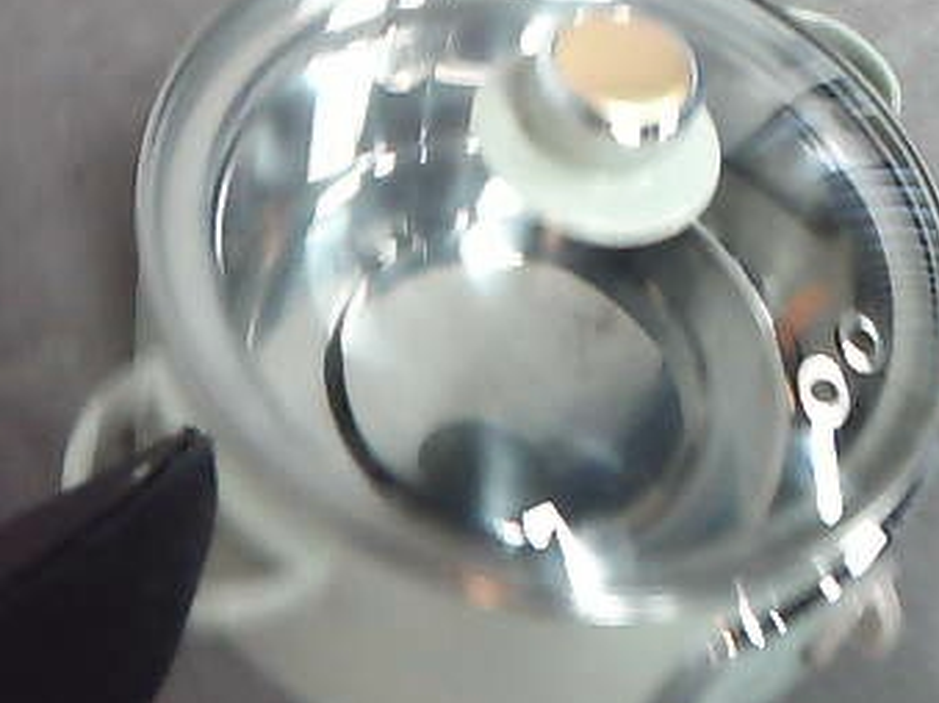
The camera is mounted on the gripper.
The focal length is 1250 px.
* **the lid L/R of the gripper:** left
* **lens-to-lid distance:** 493 millimeters
